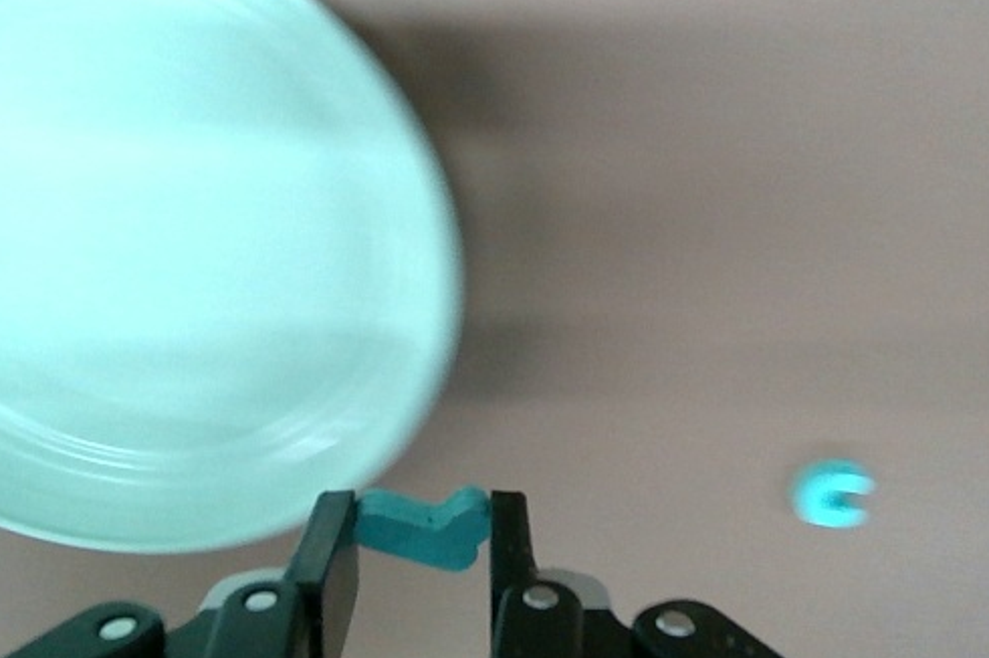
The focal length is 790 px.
Is the gripper more to the left than the green plate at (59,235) is? Answer yes or no.
No.

Give the depth of the green plate relative to the camera.
The camera sees the green plate at a depth of 232 millimetres.

